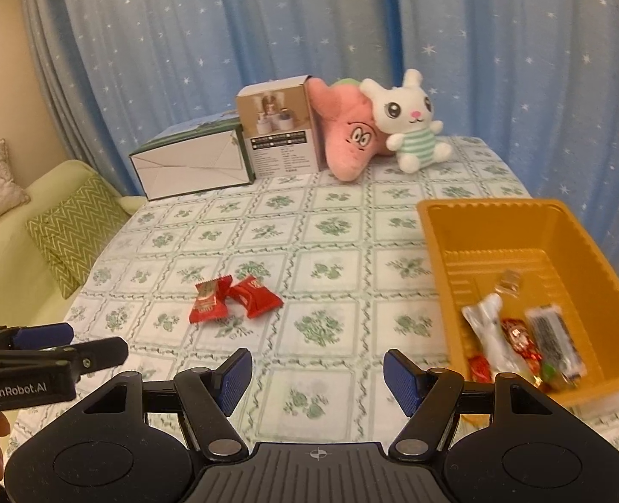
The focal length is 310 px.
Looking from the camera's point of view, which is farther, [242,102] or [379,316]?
[242,102]

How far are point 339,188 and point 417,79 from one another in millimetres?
262

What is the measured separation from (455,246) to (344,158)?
0.255 m

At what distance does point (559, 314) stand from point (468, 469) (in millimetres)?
307

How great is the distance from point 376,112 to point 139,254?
0.484 meters

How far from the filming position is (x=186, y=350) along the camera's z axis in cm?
33.6

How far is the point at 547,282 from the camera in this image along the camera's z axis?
0.309 m

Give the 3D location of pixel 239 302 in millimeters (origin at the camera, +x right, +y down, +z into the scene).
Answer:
(-86, 61, 379)

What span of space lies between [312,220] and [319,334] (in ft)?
0.673

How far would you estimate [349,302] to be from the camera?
1.143 feet

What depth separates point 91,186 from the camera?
1110mm

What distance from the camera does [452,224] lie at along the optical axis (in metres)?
0.363

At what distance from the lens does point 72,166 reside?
1137 mm

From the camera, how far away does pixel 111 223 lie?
112.8 cm

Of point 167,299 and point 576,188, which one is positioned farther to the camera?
point 576,188

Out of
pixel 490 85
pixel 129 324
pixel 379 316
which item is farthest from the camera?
pixel 490 85

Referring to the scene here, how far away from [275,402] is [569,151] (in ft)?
2.850

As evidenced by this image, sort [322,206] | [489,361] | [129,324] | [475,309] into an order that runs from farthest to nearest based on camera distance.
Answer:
[322,206]
[129,324]
[475,309]
[489,361]

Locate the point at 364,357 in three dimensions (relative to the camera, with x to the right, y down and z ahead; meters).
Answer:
(0.053, 0.101, 0.291)

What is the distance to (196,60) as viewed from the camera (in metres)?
0.809

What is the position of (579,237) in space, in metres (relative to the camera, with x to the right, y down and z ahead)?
(0.315, -0.025, 0.276)

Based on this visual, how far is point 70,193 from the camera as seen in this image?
104.8cm

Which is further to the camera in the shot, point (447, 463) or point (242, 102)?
point (242, 102)
